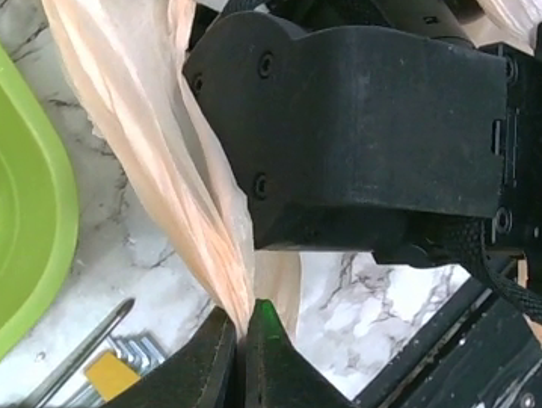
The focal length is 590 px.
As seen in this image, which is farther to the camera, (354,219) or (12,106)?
(12,106)

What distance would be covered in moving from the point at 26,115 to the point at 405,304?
261 mm

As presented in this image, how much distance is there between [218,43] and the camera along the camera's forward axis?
0.150 meters

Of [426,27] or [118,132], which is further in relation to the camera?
[426,27]

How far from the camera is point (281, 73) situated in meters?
0.130

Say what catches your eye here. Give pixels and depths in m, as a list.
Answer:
- bag (133, 126): 0.145 m
- tray (12, 171): 0.269 m

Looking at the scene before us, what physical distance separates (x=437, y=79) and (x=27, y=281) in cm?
17.4

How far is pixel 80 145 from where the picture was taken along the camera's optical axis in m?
0.303

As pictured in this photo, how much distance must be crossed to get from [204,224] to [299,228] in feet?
0.073

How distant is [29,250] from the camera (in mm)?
249

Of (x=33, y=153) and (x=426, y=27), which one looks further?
(x=33, y=153)

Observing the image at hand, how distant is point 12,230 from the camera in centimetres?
27.6

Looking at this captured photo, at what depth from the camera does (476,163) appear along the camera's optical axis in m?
0.135

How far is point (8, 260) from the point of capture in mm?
270

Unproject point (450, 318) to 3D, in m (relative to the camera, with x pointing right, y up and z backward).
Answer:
(0.123, -0.078, -0.401)

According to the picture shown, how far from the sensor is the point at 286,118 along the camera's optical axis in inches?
5.04

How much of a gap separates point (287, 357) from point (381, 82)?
5.7 cm

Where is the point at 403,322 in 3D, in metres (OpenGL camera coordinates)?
(0.087, -0.077, -0.382)
